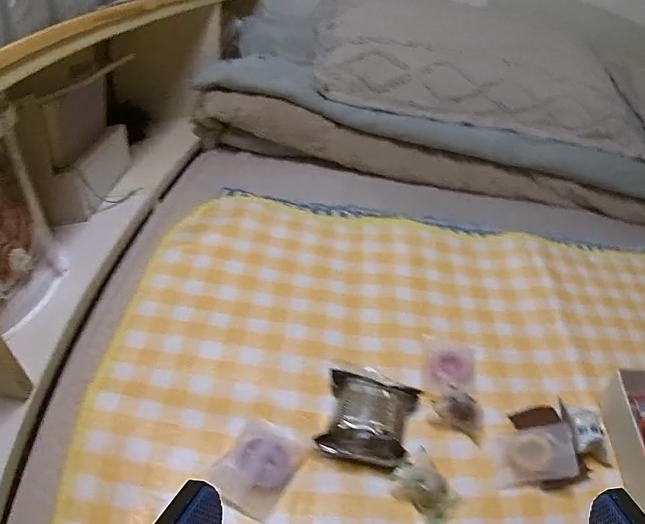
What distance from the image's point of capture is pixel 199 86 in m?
0.76

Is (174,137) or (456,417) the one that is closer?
(456,417)

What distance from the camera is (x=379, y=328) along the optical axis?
48.7 centimetres

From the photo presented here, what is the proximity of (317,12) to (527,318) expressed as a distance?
0.86 meters

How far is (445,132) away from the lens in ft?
2.35

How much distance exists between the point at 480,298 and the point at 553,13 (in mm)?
836

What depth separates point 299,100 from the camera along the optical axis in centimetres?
71.6

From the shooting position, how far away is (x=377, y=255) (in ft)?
1.90

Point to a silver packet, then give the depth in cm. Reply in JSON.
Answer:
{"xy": [365, 427], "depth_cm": 38.2}

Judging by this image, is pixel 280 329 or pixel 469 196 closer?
pixel 280 329

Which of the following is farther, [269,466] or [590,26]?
[590,26]

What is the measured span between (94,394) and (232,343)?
6.05 inches

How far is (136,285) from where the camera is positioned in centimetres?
52.6

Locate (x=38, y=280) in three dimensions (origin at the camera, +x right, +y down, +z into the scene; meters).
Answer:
(-0.346, 0.002, 0.463)

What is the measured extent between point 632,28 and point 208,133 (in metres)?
1.04

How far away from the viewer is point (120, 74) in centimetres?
77.7

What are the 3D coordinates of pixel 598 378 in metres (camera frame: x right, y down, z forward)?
(0.321, 0.126, 0.437)

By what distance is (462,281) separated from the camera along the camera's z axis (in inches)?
21.87
